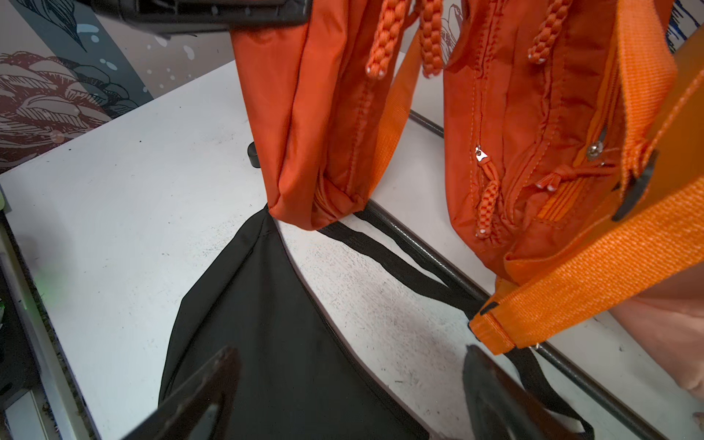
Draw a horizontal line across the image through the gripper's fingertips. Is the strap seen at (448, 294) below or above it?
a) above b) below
a
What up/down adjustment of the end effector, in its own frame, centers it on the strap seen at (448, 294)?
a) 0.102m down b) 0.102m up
a
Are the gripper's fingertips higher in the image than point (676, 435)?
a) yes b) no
a
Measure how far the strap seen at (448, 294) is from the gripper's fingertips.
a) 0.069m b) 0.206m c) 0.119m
b
